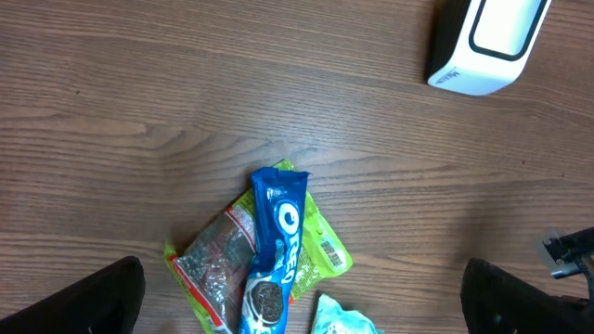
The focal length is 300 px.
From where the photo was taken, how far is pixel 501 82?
0.34 meters

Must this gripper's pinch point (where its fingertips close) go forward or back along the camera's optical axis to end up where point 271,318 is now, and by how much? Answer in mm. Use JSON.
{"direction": "forward", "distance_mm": 191}

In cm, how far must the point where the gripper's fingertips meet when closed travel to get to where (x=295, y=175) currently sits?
20.8

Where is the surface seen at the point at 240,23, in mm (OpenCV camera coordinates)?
(-65, -163, 338)

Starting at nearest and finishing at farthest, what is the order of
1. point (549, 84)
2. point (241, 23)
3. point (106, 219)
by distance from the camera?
point (106, 219), point (241, 23), point (549, 84)

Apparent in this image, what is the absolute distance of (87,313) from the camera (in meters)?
0.07

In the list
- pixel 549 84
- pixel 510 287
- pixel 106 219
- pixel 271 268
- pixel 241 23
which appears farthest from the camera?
pixel 549 84

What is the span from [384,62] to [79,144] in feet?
1.16

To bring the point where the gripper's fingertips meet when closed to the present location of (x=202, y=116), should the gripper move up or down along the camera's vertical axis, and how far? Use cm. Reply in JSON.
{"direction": "up", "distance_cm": 9.0}

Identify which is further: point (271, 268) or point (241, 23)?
point (241, 23)

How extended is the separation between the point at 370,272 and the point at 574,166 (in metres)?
0.33

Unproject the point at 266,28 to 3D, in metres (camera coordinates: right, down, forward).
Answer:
(-0.036, -0.160, 0.343)

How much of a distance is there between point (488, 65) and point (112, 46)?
1.320 ft

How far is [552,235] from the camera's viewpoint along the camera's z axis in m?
0.28

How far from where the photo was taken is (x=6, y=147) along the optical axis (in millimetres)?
293

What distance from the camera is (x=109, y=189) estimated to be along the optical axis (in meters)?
0.31

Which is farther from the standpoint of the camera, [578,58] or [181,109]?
[578,58]

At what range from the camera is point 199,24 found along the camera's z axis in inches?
12.97

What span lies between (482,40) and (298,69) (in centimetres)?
20.0

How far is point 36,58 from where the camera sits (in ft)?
0.98

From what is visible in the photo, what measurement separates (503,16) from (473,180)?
19.3 cm

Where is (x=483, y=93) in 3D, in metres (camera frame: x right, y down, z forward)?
(0.230, -0.093, 0.373)

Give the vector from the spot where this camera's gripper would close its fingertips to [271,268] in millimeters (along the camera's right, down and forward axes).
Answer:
(-25, 62, 190)

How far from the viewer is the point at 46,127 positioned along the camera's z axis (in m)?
0.30

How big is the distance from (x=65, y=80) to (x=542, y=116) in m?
0.59

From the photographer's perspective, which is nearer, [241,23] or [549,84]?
[241,23]

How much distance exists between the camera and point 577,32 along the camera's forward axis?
1.396 ft
